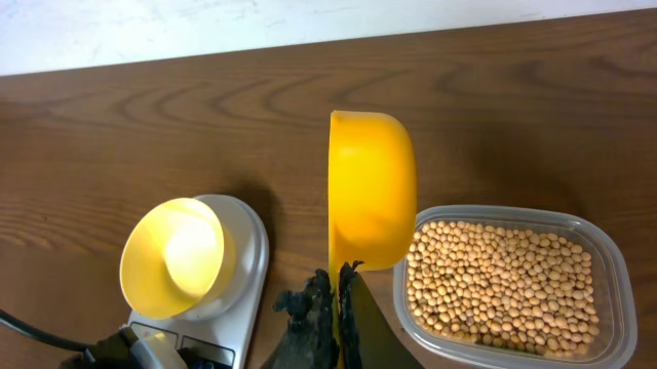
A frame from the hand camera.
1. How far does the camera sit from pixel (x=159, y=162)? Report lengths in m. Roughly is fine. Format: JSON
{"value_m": 0.49}
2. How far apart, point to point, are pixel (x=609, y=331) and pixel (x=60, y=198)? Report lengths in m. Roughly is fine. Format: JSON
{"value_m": 0.69}
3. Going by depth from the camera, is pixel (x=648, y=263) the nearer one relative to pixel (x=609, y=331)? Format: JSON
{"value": false}
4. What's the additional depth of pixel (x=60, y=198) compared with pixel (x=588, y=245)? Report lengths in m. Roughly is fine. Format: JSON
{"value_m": 0.27}
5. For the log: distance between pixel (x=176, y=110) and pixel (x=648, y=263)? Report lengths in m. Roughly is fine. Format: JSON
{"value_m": 0.60}
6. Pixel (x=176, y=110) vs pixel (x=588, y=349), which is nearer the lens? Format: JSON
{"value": "pixel (x=588, y=349)"}
